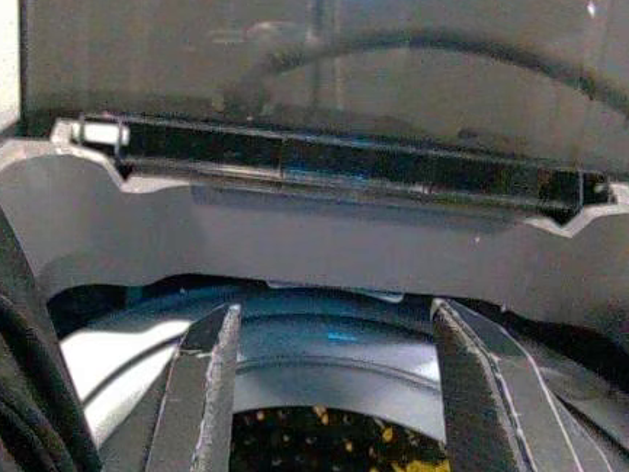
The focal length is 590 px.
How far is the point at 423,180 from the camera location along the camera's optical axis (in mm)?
384

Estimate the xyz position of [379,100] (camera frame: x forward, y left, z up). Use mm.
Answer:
(393, -42, 88)

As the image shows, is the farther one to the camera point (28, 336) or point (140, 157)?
point (140, 157)

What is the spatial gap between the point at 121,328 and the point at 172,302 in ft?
0.122

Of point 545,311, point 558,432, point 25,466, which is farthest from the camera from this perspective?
point 545,311

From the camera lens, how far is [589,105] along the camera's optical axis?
0.406 meters

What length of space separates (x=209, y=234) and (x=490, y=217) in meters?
0.178

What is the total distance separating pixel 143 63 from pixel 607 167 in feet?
1.042

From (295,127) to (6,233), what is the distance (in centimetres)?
19.5

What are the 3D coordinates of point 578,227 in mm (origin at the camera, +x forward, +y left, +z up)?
(401, -171, 5)

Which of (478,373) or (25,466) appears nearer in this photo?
(478,373)

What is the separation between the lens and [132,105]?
35.9 cm

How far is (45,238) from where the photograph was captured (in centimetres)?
30.8

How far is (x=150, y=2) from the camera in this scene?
0.340 meters

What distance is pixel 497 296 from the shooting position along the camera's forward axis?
42.3 cm

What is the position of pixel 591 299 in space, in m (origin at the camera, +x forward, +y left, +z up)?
(0.424, -0.190, -0.044)

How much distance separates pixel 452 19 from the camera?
0.373 metres

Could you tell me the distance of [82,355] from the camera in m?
0.353

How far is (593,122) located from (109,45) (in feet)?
1.034

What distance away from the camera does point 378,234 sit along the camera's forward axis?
39.0 cm

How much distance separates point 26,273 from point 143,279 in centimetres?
12.3

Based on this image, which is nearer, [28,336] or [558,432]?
[558,432]

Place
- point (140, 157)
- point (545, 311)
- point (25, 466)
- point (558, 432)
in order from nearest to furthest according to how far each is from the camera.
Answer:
point (558, 432)
point (25, 466)
point (140, 157)
point (545, 311)
